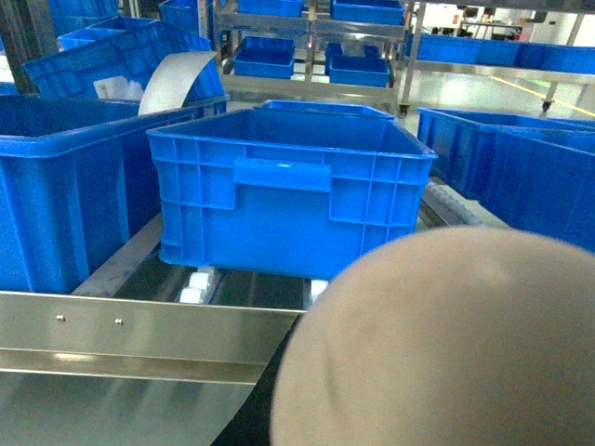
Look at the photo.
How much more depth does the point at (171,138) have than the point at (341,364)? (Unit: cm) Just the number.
32.6
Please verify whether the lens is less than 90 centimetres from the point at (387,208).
yes
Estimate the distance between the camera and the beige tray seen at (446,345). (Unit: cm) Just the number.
6.5
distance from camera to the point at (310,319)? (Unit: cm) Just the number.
9.2
